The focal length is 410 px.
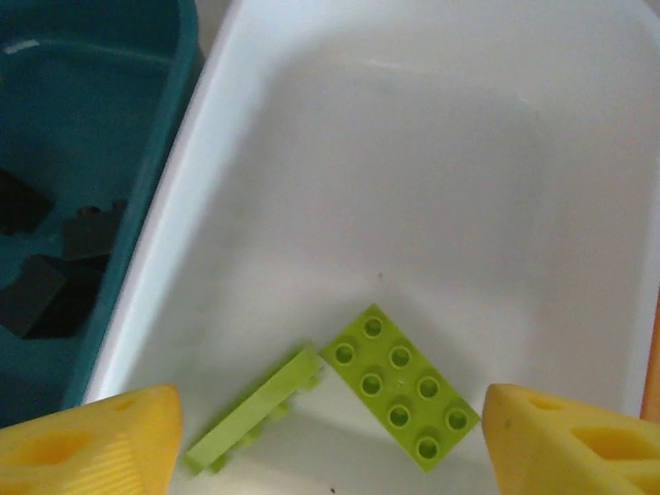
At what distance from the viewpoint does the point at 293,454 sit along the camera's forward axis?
0.181 metres

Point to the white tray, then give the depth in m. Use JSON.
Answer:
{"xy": [413, 175], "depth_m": 0.200}

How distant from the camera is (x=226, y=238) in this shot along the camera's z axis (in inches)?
7.39

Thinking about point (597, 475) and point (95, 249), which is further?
point (95, 249)

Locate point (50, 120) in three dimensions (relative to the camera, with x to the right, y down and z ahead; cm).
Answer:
(-15.3, -7.2, 21.9)

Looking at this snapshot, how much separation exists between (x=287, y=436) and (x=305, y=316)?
2.15 inches

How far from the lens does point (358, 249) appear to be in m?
0.196

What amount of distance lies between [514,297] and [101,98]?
23.6 centimetres

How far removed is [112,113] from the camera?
0.714 ft

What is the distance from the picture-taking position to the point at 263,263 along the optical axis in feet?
0.643

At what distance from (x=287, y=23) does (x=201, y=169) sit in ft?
0.244

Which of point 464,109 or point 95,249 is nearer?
point 95,249

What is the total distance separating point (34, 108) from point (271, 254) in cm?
15.9

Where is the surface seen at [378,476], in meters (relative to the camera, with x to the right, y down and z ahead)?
(0.021, 0.099, 0.177)

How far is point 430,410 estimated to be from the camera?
162 millimetres

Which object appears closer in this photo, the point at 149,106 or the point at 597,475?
the point at 597,475

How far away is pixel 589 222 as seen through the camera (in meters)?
0.160

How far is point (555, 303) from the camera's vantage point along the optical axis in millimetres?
168
